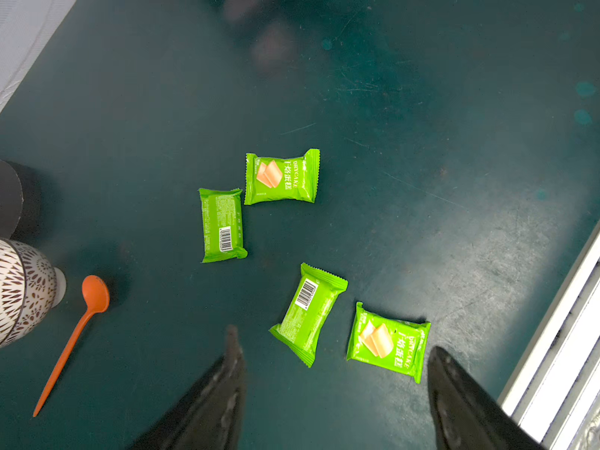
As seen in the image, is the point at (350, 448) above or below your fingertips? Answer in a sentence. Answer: The point at (350, 448) appears below the fingertips in the image.
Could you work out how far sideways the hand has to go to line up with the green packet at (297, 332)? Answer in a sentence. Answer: To line the gripper up with the green packet at (297, 332), it needs to move 3.9 centimetres left.
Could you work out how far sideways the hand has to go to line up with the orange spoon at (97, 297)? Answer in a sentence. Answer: To line the gripper up with the orange spoon at (97, 297), it needs to move 27.5 centimetres left.
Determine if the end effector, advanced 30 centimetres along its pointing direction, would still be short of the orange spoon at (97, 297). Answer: No
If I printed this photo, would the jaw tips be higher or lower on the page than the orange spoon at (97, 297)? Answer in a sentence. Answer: The jaw tips are lower in the photo.
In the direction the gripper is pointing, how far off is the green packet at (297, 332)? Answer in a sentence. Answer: Along where the gripper points, the separation between its tips and the green packet at (297, 332) is 11.3 centimetres.
